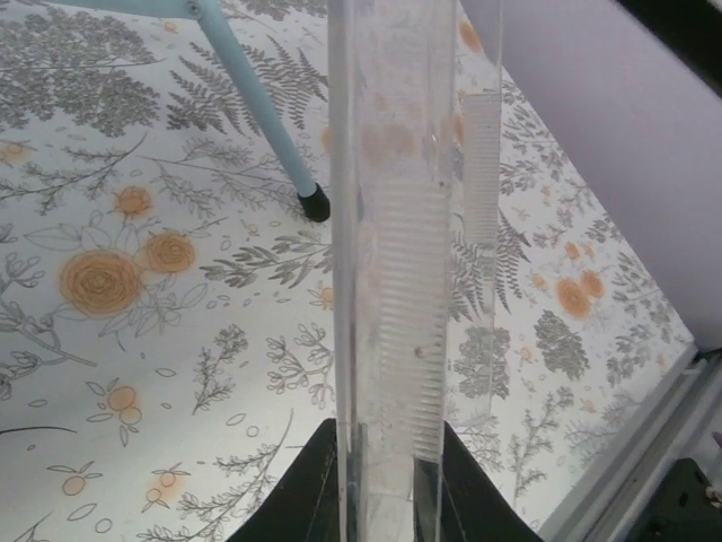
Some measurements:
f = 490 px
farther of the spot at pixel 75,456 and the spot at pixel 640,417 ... The spot at pixel 640,417
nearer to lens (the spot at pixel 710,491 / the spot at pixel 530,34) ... The spot at pixel 710,491
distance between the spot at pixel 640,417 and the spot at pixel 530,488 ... 15.5 centimetres
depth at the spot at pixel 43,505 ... 21.8 centimetres
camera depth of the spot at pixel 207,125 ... 34.9 centimetres
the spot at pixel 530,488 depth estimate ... 33.7 centimetres
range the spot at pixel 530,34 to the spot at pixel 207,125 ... 44.8 centimetres
